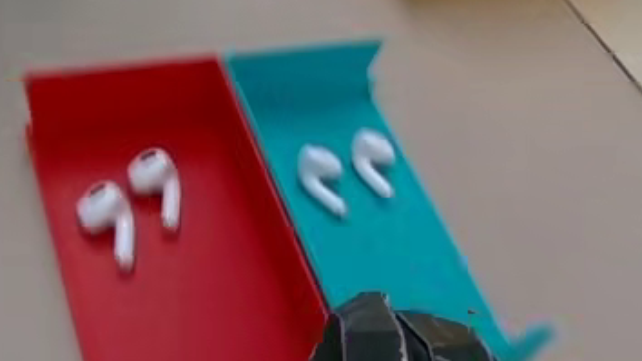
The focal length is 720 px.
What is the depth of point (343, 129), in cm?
31.1
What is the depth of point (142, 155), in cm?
27.0
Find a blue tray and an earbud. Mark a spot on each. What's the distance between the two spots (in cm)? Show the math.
Blue tray: at (427, 267), depth ≈ 28.4 cm
Earbud: at (104, 207), depth ≈ 25.6 cm
Offset across the image ≈ 12.0 cm
Depth offset = 28.4 − 25.6 = 2.8 cm
Total distance = √(offset across the image² + depth offset²) = √(12.0² + 2.8²) = 12.3 cm
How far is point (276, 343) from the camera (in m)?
0.250
